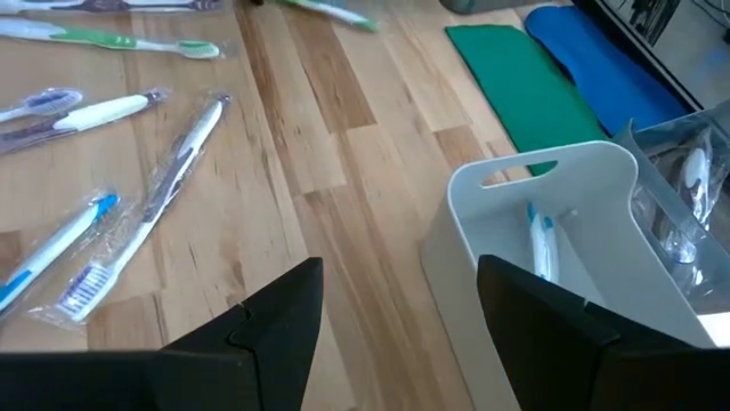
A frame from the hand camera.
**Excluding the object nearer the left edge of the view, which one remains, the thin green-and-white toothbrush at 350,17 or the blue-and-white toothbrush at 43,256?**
the thin green-and-white toothbrush

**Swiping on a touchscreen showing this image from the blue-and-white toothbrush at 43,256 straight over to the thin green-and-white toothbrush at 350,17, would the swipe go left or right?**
right

